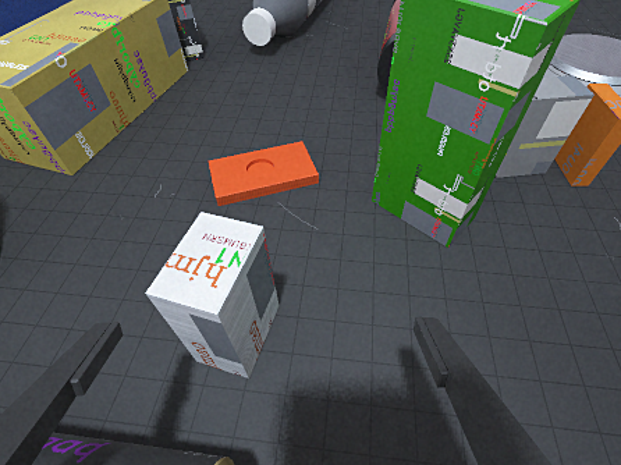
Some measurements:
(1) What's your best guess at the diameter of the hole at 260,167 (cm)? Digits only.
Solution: 2.0
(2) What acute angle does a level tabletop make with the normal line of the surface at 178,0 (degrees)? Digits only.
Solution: 0
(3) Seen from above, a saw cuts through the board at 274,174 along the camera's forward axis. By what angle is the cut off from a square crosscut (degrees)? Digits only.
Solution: 17
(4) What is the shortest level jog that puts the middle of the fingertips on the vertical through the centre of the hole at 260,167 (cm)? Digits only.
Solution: 14.9
